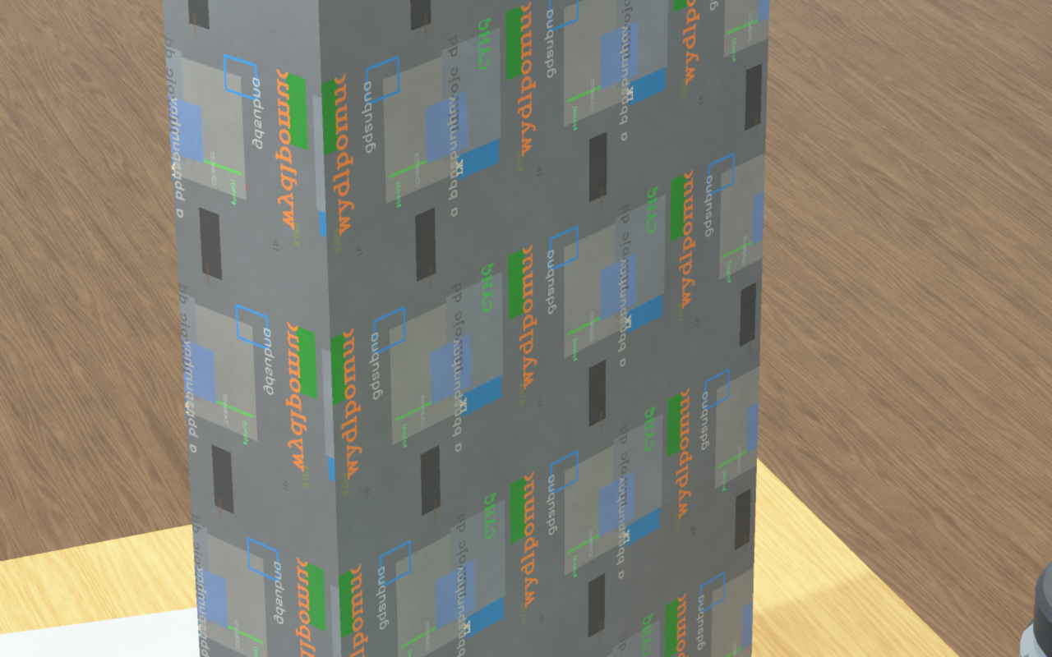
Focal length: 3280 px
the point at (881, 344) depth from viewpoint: 11 feet
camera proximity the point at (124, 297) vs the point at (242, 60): The point at (242, 60)
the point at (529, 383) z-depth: 3 feet
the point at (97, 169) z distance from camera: 13 feet
